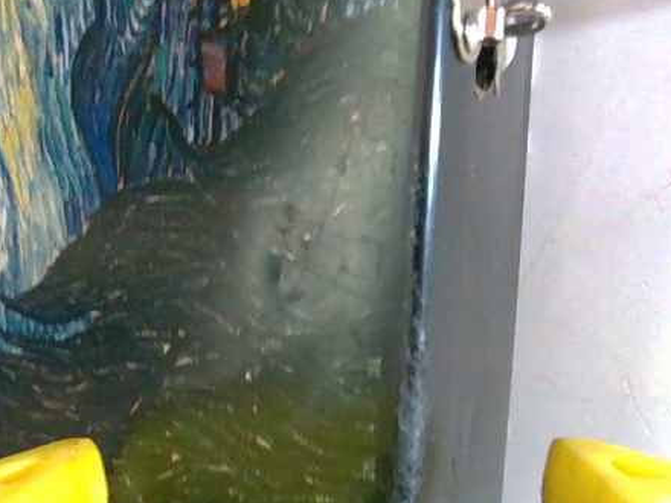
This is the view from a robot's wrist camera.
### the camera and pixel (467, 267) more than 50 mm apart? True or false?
True.

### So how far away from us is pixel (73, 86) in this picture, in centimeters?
8.9

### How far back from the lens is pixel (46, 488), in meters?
0.076

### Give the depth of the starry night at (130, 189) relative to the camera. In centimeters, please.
8.2

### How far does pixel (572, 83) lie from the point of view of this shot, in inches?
5.4

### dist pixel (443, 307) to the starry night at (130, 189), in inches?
1.8

